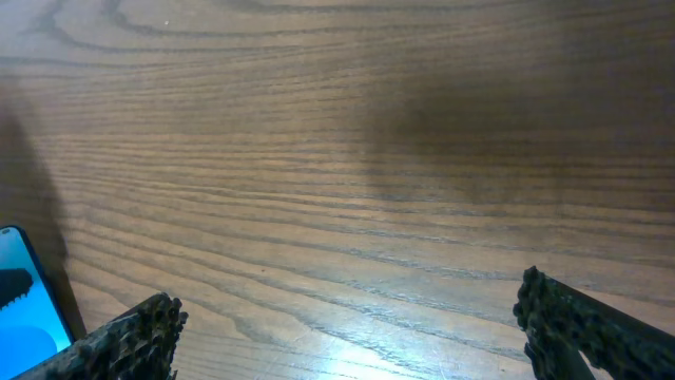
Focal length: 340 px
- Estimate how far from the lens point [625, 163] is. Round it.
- Depth: 16 cm.
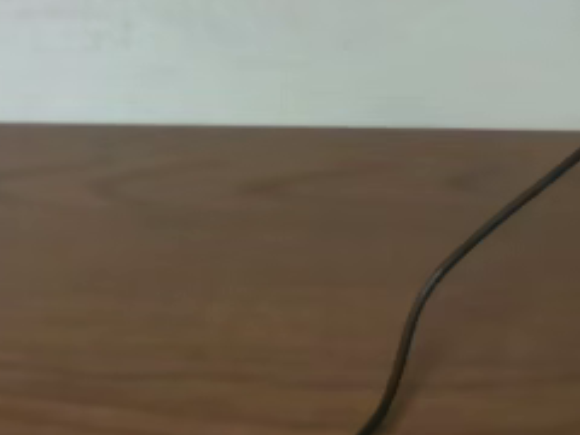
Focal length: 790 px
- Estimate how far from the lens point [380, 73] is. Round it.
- Depth: 60 cm.
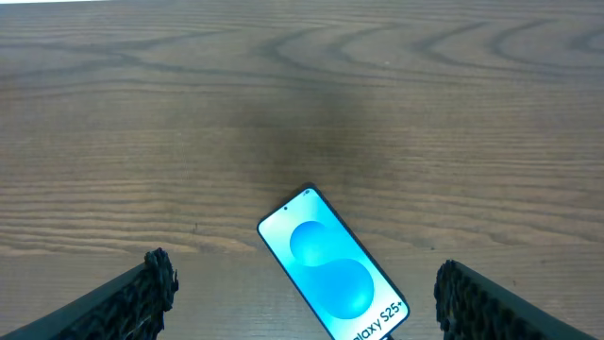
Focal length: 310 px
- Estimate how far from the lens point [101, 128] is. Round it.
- Depth: 37 cm.
